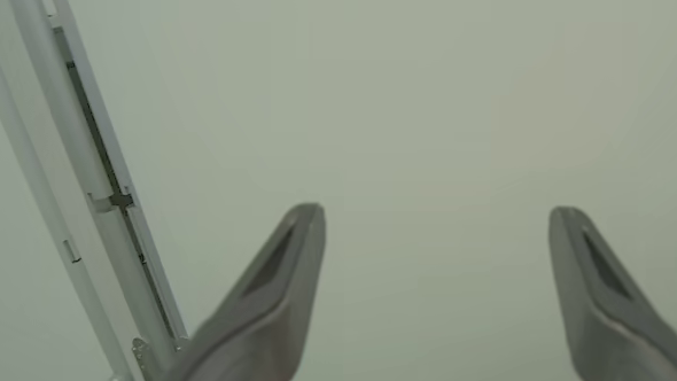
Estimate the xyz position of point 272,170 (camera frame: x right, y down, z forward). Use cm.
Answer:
(-8.8, -2.8, 80.1)

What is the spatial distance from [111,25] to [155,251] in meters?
0.349

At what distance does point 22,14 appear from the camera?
2.661ft

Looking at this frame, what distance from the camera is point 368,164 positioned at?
73.8 centimetres

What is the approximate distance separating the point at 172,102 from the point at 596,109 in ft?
1.850

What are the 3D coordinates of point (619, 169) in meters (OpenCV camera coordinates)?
(0.326, -0.025, 0.613)

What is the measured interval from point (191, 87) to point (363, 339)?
1.440 feet

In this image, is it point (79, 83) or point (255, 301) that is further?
point (79, 83)

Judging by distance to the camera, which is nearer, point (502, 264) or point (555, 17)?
point (555, 17)

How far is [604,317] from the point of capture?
79 millimetres

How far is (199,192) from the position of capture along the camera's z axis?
0.864 meters

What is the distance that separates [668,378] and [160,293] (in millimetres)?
975

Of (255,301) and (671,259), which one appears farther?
(671,259)

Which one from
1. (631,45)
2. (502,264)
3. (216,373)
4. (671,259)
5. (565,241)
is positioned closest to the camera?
(216,373)

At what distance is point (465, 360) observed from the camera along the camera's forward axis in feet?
2.607

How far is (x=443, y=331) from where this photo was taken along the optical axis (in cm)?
78.9

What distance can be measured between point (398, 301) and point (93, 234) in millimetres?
470

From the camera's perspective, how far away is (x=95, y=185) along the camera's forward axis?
907 millimetres

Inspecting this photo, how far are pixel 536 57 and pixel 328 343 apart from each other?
529 mm

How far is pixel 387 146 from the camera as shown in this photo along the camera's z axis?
0.719 meters

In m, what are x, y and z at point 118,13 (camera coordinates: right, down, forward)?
(-0.292, -0.240, 0.801)

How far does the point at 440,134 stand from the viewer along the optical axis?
0.685m

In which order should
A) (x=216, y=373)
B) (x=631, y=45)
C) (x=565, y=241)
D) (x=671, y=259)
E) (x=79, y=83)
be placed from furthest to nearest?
1. (x=79, y=83)
2. (x=671, y=259)
3. (x=631, y=45)
4. (x=565, y=241)
5. (x=216, y=373)
